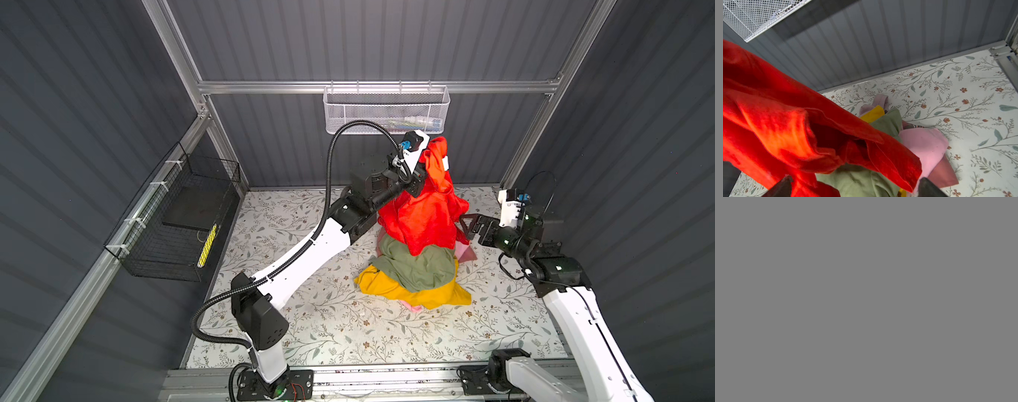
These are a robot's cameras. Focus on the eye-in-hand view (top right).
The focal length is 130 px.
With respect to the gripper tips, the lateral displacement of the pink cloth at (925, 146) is 17.3 cm to the right.
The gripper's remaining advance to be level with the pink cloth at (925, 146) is 17.6 cm.
